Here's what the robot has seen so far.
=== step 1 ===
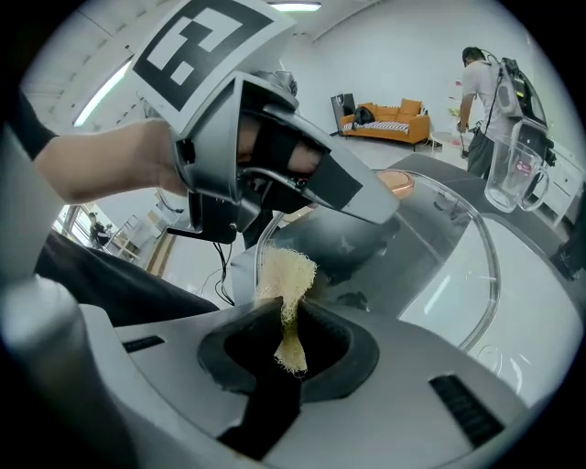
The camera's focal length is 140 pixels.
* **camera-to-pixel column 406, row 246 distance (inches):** 5.0
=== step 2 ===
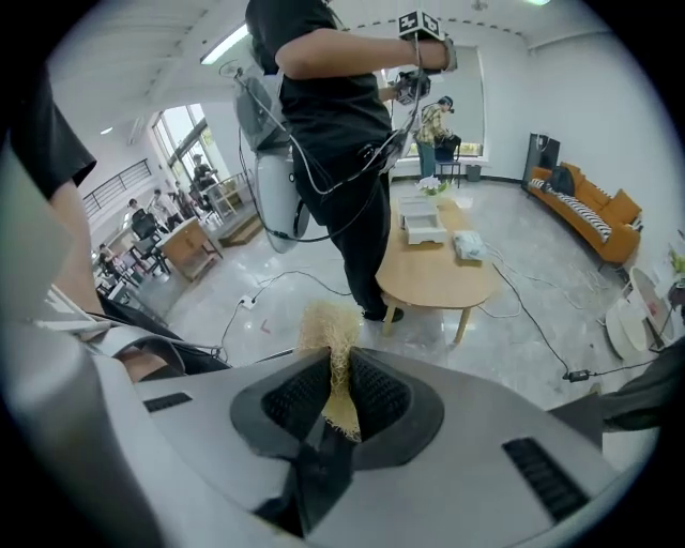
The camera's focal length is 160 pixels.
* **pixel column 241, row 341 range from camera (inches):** 41.7
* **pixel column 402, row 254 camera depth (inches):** 26.6
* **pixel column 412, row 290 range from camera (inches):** 20.9
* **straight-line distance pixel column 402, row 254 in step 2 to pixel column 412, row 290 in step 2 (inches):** 7.9
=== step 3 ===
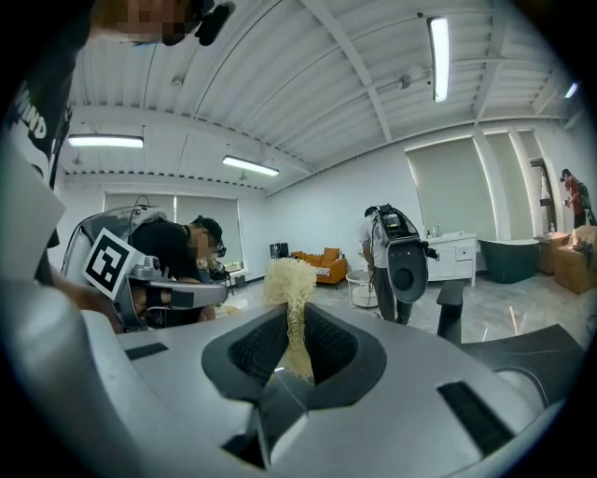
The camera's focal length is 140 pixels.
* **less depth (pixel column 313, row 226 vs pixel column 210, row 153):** pixel column 210, row 153
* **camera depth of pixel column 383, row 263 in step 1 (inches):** 5.1
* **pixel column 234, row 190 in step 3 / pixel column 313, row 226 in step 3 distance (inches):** 97.7
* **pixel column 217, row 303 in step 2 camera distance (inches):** 57.5
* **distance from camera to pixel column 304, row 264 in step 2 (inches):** 61.8
